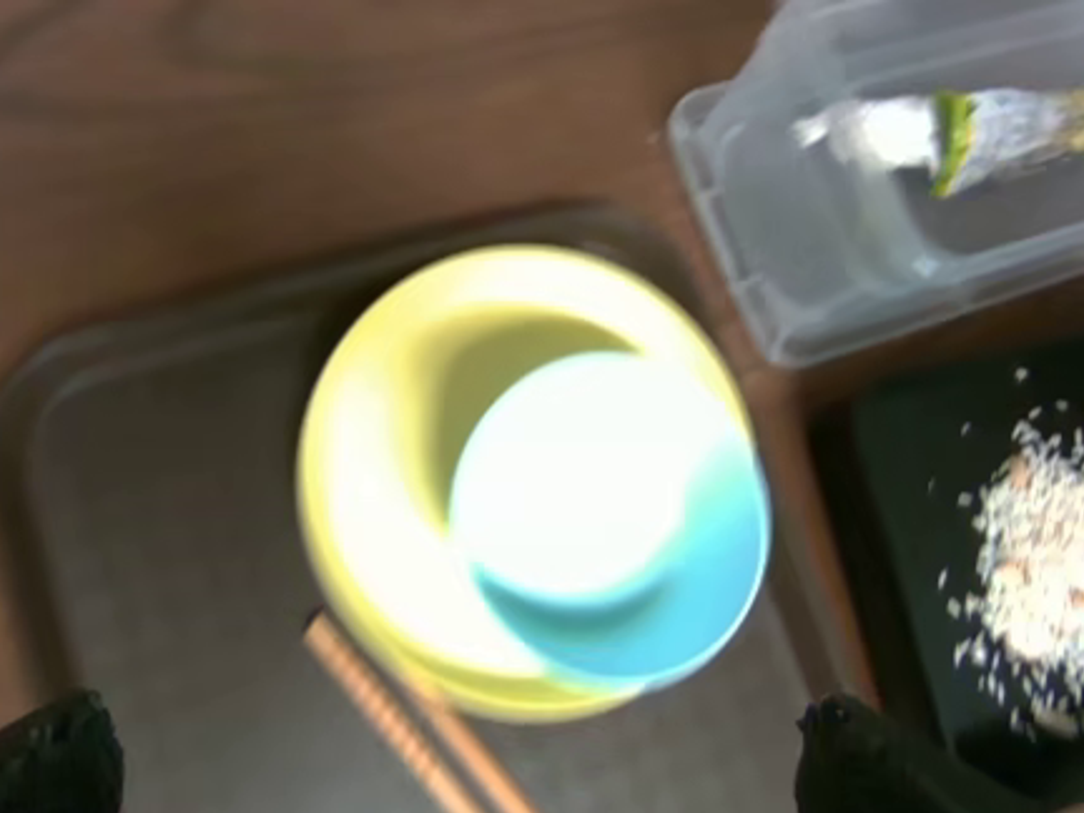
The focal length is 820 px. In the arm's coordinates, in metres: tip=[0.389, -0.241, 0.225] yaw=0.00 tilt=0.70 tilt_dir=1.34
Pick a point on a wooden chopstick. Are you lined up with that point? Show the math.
Wooden chopstick: pixel (362, 688)
Going straight down, the gripper lands at: (334, 667)
Offset right in the image ≈ 0.011 m
Offset up in the image ≈ -0.008 m
Image right, in the arm's axes = (cos(yaw), sin(yaw)) = (cos(0.00), sin(0.00)) = (1.000, 0.000)
Image up, in the arm's axes = (-sin(yaw), cos(yaw)) = (0.000, 1.000)
Move = offset right × image right + offset up × image up = 0.011 × (1.000, 0.000) + (-0.008) × (0.000, 1.000) = (0.011, -0.008) m
Goal = tip + move = (0.389, -0.241) + (0.011, -0.008) = (0.400, -0.249) m
Distance to move = √(0.011² + (-0.008)²) = 0.014 m
Lined up (within 0.02 m)? 0.014 < 0.02, so yes
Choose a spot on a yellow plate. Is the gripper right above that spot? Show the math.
Yellow plate: pixel (513, 304)
Going straight down, the gripper lands at: (334, 667)
Offset right in the image ≈ 0.068 m
Offset up in the image ≈ 0.147 m
Image right, in the arm's axes = (cos(yaw), sin(yaw)) = (cos(0.00), sin(0.00)) = (1.000, 0.000)
Image up, in the arm's axes = (-sin(yaw), cos(yaw)) = (0.000, 1.000)
Move = offset right × image right + offset up × image up = 0.068 × (1.000, 0.000) + 0.147 × (0.000, 1.000) = (0.068, 0.147) m
Goal = tip + move = (0.389, -0.241) + (0.068, 0.147) = (0.457, -0.094) m
Distance to move = √(0.068² + 0.147²) = 0.162 m
Lined up (within 0.02 m)? 0.162 ≥ 0.02, so no
